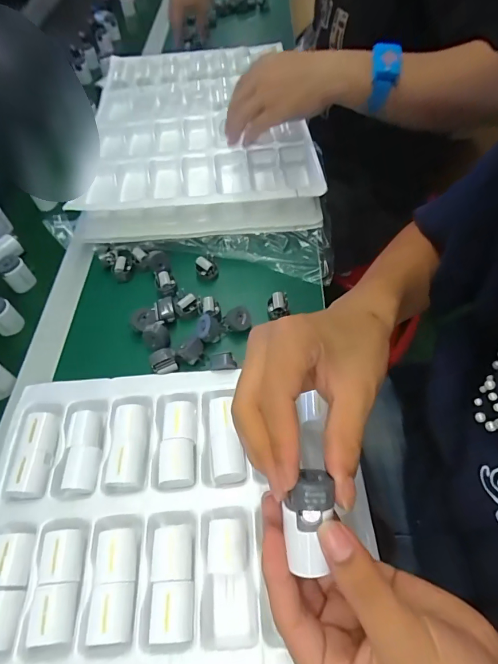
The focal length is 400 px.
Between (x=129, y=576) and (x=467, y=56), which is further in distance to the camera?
(x=467, y=56)

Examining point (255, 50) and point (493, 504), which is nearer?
point (493, 504)

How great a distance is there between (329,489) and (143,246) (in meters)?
0.407

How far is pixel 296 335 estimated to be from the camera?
0.230 metres

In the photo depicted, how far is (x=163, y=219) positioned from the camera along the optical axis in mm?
516

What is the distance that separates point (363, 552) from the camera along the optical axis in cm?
20.3

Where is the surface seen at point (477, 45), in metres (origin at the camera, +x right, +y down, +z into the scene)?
(0.237, -0.298, 0.418)

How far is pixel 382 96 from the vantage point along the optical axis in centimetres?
43.6

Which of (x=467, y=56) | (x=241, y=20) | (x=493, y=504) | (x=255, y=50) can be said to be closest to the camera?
(x=493, y=504)

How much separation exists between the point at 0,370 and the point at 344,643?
0.387 meters

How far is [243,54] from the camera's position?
71.6 centimetres

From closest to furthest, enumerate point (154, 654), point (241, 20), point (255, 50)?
point (154, 654)
point (255, 50)
point (241, 20)

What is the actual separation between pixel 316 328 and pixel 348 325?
26 mm

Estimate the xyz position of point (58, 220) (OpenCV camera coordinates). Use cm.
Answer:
(-24.5, -14.4, 51.7)

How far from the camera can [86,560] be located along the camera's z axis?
316mm

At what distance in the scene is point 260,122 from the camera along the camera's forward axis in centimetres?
46.7

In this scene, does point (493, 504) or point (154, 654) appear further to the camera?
point (493, 504)

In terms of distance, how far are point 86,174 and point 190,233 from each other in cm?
34.9

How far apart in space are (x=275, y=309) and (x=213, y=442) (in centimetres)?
16.4

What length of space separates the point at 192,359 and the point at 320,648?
0.271 metres

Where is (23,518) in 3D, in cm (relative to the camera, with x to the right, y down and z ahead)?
(-18.7, 15.5, 33.3)

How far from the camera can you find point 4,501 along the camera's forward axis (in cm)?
34.4

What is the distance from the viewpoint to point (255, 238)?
503 millimetres
